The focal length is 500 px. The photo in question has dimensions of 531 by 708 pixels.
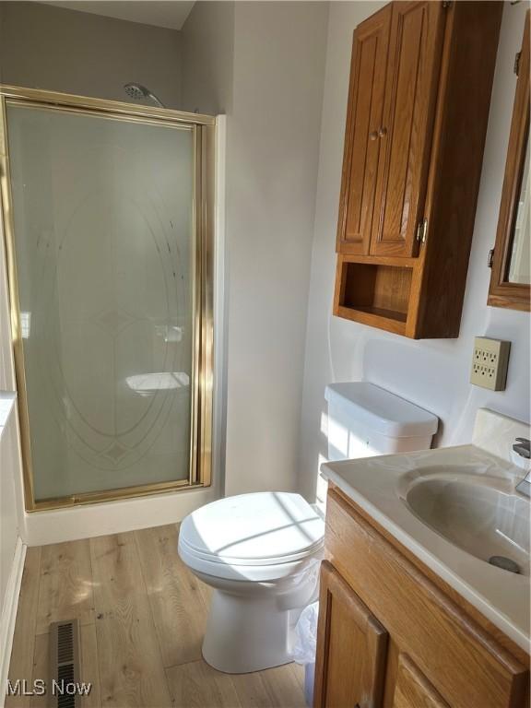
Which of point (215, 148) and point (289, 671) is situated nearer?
point (289, 671)

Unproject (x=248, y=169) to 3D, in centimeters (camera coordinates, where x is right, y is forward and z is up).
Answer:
(-7, 206, 75)

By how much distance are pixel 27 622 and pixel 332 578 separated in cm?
122

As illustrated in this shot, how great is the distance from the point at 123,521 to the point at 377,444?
139 cm

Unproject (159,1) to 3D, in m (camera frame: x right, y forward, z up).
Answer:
(-0.49, 2.36, 1.65)

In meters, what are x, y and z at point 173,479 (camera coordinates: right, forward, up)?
(-0.45, 2.45, -0.61)

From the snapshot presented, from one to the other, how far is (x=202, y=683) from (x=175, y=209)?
1767 mm

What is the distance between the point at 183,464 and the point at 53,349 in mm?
815

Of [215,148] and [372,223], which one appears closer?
[372,223]

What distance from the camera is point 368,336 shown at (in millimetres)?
1817

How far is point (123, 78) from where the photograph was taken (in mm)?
2652

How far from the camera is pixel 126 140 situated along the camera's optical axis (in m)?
2.04

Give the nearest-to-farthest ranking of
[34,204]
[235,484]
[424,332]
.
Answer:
[424,332] < [34,204] < [235,484]

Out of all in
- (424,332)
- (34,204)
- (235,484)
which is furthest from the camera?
(235,484)

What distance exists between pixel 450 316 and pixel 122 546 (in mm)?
1711

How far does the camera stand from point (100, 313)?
215 cm

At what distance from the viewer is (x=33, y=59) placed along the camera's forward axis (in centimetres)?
249

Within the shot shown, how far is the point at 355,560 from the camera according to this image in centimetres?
109

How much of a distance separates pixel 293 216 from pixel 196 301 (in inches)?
22.4

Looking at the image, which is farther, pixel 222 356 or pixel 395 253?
pixel 222 356

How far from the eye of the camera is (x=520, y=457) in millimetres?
1200

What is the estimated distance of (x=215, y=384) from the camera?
2344 mm

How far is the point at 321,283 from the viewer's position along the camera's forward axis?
2.17 meters
